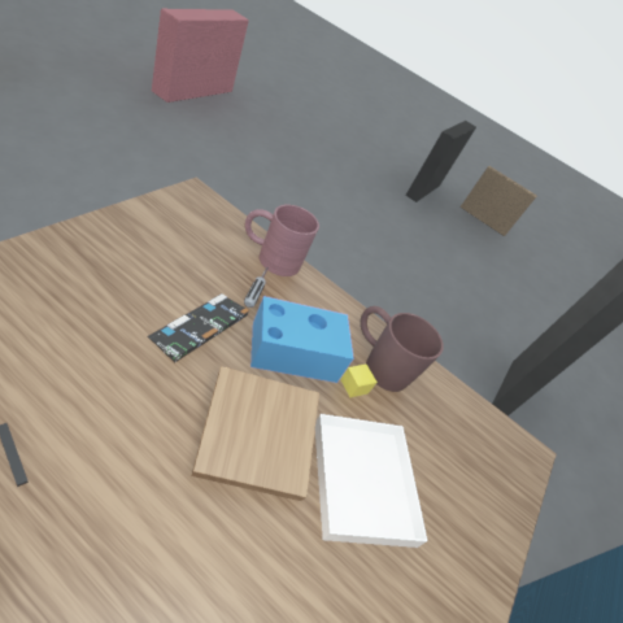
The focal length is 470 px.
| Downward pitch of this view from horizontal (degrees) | 42 |
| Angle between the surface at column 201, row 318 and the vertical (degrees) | 77 |
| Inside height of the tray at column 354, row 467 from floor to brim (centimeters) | 1.9 |
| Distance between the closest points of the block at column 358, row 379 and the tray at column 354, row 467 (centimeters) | 4.3 |
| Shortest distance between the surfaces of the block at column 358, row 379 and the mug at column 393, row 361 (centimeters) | 1.5 |
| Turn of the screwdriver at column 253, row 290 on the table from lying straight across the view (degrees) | 76 |
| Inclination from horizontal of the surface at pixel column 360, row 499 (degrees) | 0 |
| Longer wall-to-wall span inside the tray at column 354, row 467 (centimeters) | 12.7 |
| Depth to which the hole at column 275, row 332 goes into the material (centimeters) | 1.7 |
